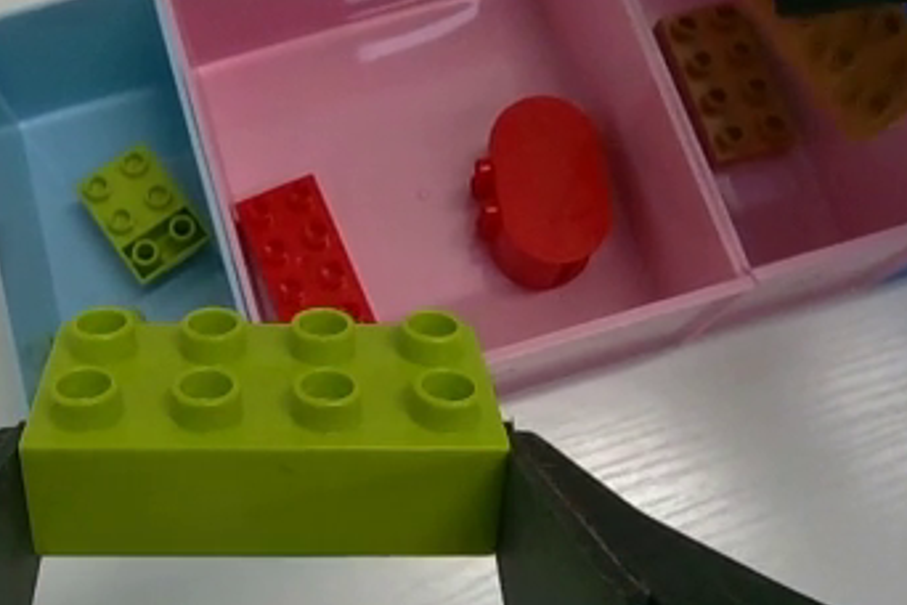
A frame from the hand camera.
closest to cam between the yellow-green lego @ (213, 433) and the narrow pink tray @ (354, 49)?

yellow-green lego

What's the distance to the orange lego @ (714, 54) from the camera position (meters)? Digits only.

0.400

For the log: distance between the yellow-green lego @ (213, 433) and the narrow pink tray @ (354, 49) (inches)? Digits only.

12.2

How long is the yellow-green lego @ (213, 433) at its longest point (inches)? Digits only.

2.5

